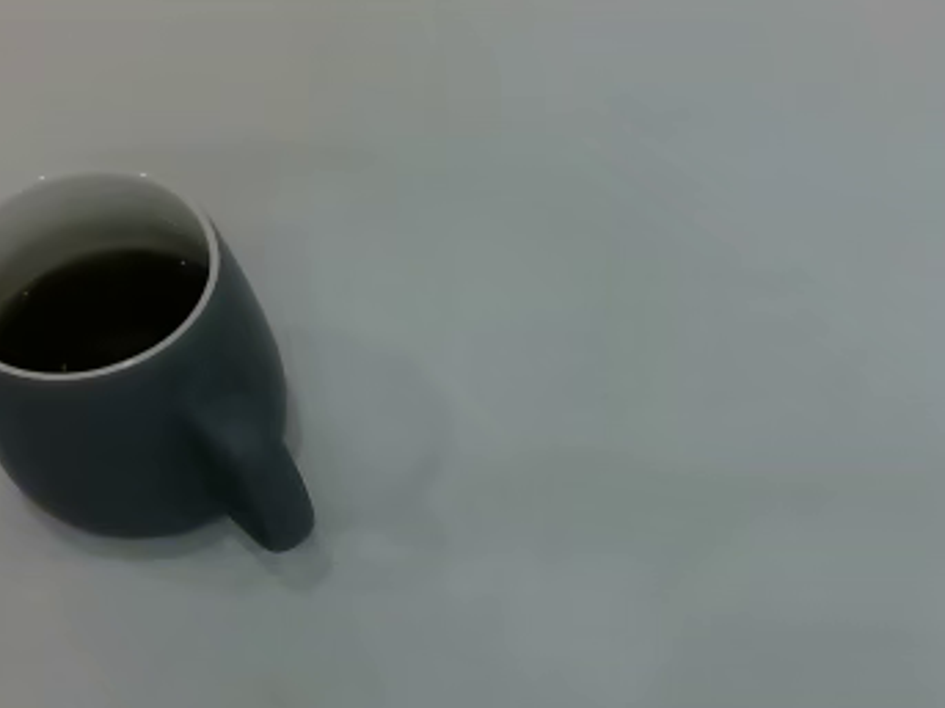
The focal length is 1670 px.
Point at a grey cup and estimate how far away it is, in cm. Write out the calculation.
Pixel: (119, 392)
Edges: (79, 177), (153, 536)
Apparent span = sqrt((153 - 79)^2 + (536 - 177)^2) = 367 px
True span: about 11.4 cm
Distance = focal length * true span / apparent span = 1670 * 11.4 / 367 = 51.9 cm
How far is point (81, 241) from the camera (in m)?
0.535
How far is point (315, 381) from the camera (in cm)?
57.9
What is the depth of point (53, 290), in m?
0.538
